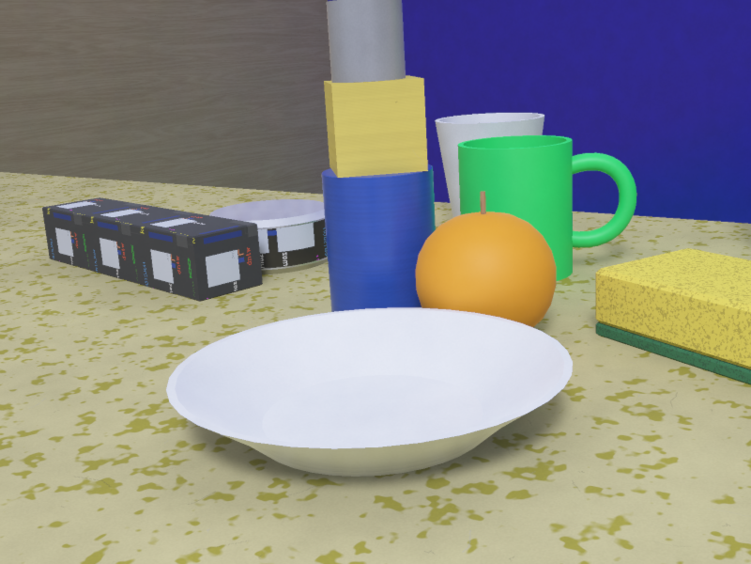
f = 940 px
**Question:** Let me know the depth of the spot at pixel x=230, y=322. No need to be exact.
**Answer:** 50cm.

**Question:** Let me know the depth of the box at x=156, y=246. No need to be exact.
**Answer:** 57cm.

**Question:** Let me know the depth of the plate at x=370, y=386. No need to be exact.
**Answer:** 38cm.

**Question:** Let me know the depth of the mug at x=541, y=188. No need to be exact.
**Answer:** 52cm.

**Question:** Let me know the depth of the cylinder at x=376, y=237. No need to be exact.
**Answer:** 45cm.

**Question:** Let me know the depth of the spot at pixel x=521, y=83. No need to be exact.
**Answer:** 377cm.

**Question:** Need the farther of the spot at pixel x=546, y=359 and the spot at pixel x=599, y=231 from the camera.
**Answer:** The spot at pixel x=599, y=231.

